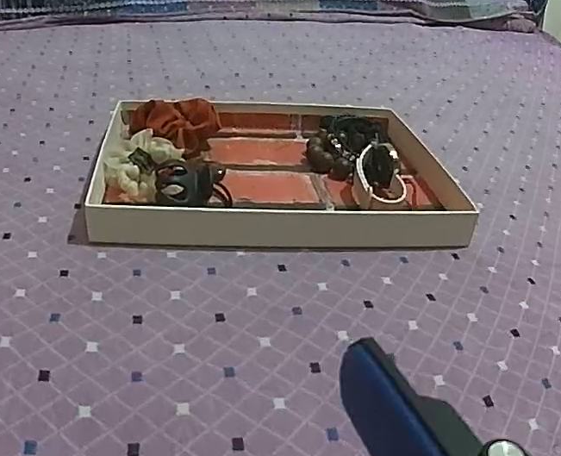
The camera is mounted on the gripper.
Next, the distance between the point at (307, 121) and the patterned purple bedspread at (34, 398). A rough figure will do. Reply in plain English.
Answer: The distance is about 451 mm.
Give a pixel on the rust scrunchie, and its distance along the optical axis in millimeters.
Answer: (176, 120), 529 mm
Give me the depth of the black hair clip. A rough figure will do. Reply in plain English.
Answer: Approximately 424 mm.
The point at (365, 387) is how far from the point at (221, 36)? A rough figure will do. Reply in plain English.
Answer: My estimate is 993 mm.
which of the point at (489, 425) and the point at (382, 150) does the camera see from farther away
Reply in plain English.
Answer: That's the point at (382, 150).
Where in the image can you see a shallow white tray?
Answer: (279, 228)
